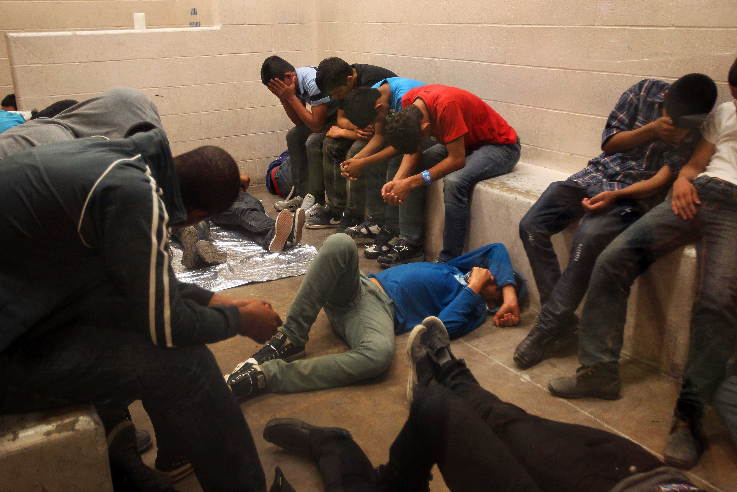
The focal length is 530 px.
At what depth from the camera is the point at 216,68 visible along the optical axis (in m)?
3.21

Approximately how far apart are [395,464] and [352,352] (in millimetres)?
584

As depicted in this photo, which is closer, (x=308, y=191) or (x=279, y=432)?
(x=279, y=432)

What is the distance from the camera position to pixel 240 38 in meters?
3.32

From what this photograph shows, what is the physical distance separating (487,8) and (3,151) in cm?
207

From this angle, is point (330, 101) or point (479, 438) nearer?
point (479, 438)

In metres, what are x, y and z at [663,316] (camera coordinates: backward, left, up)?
(-1.51, -0.84, -0.20)

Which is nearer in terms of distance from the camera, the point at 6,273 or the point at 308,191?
the point at 6,273

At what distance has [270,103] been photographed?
3.07m

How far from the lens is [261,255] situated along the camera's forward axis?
257cm

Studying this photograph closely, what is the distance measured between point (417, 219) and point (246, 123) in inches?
51.0

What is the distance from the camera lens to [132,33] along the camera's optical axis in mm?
2979

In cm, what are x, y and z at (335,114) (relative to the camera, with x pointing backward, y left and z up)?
(-301, 19, 74)

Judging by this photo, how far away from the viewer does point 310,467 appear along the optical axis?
3.55 ft

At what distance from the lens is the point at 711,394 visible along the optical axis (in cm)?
117

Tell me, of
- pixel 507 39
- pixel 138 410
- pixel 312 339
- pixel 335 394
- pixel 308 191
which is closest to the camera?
pixel 138 410

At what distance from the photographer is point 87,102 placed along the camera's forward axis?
155 cm

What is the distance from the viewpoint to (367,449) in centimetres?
108

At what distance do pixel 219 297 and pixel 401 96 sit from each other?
1768 millimetres

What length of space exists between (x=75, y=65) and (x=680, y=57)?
2892 millimetres

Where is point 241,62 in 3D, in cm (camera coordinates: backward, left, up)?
(-330, 79, 114)

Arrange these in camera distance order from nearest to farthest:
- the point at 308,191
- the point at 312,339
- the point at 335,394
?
the point at 335,394 < the point at 312,339 < the point at 308,191

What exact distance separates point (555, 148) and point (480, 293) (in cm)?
88
